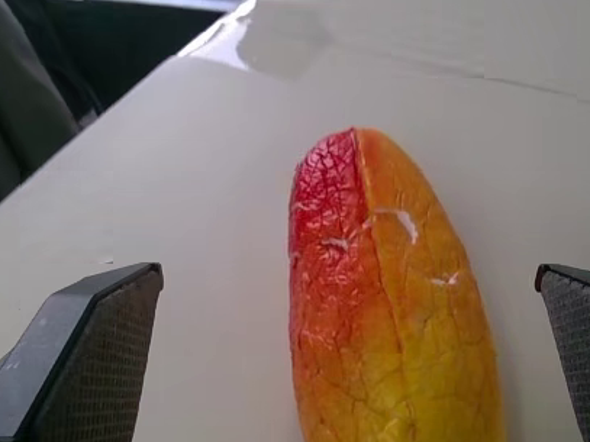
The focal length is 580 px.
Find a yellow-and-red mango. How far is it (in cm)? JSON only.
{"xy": [400, 357], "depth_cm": 11.9}
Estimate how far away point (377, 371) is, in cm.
12.0
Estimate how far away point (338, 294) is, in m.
0.137
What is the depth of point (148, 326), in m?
0.095
